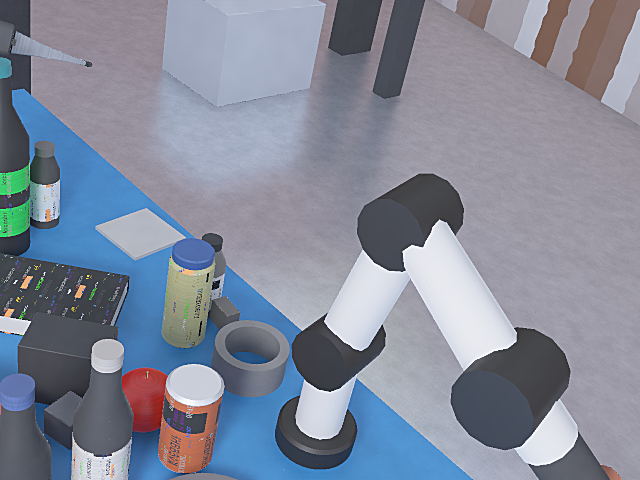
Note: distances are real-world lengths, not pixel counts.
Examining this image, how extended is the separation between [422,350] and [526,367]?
172.7cm

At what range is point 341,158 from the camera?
10.868ft

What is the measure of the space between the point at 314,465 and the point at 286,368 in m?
0.182

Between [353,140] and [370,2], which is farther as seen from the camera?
[370,2]

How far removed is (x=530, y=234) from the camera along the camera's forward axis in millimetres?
3096

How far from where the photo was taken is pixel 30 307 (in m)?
1.111

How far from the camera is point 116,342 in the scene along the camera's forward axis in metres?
0.798

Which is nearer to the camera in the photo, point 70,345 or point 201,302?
point 70,345

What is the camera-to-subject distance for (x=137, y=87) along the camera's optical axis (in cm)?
349.3

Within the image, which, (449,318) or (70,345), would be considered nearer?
(449,318)

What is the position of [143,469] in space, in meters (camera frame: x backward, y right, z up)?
(-0.963, -0.208, -0.271)

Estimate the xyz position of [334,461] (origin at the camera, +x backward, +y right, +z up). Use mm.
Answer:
(-1008, 18, -274)

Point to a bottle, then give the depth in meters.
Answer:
(44, 187), 1.269 meters

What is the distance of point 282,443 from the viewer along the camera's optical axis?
1.014 metres

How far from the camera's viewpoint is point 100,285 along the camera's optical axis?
117.7 centimetres

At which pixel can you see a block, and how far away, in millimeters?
[223, 312], 1170 millimeters

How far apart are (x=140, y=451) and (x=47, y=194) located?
48.7cm

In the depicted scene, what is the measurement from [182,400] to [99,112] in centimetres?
254.2

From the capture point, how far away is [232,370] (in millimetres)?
1072
